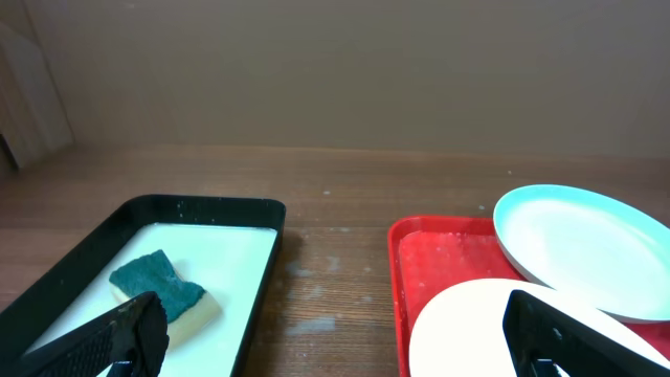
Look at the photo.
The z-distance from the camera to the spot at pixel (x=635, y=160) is 58 cm.
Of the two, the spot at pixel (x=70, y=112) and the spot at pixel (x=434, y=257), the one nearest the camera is the spot at pixel (x=434, y=257).
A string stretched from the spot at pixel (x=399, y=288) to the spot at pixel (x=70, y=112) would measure 66 cm.
